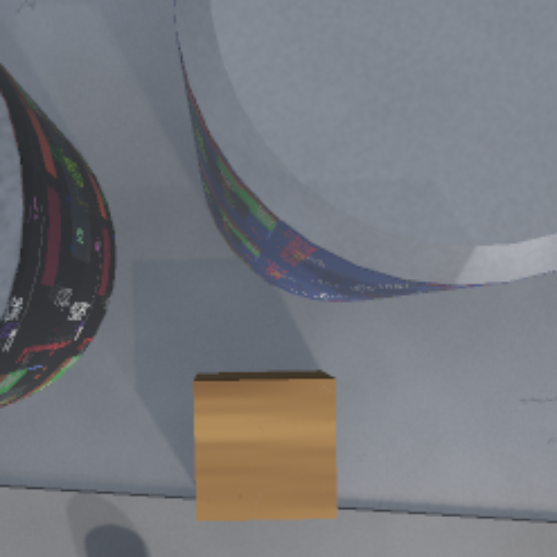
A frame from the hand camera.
Of the cube at (264, 445) and the can at (463, 21), the more distant from the viewpoint is the cube.
The camera is separated from the surface at (434, 447) by 8.9in.
The distance separating the can at (463, 21) and the cube at (264, 445) is roughly 4.3in.
Out of the surface at (134, 499) and the surface at (12, 285), closest to the camera is the surface at (12, 285).
